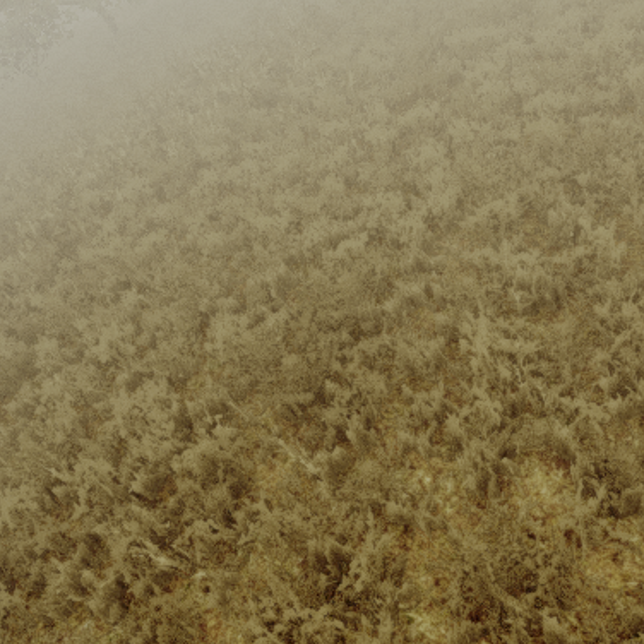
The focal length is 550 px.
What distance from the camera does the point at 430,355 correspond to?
5.09 metres

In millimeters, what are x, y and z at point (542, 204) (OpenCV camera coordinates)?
(2355, -1308, 6061)

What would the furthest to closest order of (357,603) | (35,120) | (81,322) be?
(35,120), (81,322), (357,603)

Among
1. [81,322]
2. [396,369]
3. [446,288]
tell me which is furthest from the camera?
[81,322]

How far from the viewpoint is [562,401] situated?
4389mm

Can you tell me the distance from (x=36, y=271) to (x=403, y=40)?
801cm

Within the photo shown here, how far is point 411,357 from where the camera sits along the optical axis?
5042 millimetres

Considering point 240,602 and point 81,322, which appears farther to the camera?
point 81,322

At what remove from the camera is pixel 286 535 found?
440cm

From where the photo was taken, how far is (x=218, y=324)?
5.76 meters

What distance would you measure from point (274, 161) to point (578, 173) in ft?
14.4

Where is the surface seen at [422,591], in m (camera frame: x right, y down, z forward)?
(0.66, 1.82, 4.11)

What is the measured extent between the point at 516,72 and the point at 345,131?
8.83 ft

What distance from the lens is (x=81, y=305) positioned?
7988 millimetres

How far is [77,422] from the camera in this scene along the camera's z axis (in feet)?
19.7

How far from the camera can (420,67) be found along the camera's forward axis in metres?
9.34

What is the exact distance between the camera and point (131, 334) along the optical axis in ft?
23.4

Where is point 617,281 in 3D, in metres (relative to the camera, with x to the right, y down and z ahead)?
(2.43, -0.37, 4.79)

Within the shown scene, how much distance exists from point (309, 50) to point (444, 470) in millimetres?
9788

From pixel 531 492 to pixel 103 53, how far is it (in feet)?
76.4

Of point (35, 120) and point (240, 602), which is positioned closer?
point (240, 602)

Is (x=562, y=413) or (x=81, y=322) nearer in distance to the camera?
(x=562, y=413)

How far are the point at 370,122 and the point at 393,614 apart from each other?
24.3 feet
